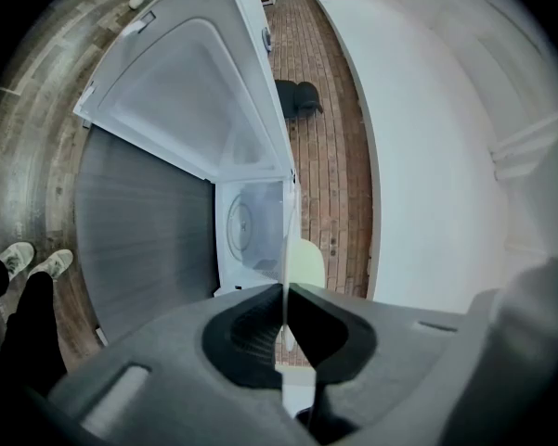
Estimate the camera's range to pixel <279, 145>. (in millimetres) Leave out the unit. 212
Work out how far pixel <249, 140> is from the camera's viewpoint. (in millimetres) Leave out the unit. 203
What is the distance between the camera and pixel <385, 260> (millimetres)? Leave out the unit. 630
Of pixel <390, 217> and pixel <238, 170>, which is a longer way from the camera? pixel <390, 217>
So how far away from us is pixel <189, 152> in this picture (millimetres)? Leave out the unit. 221
What's the spatial distance between pixel <279, 145> and pixel <403, 184> (millimetres)? Leave out the unit. 774
Depth estimate for pixel <403, 184>, please. (in millimetres) Leave out the unit. 584
Tell me how far it is between pixel <189, 152> and pixel <390, 217>. (in millimetres) Leave out the unit. 855
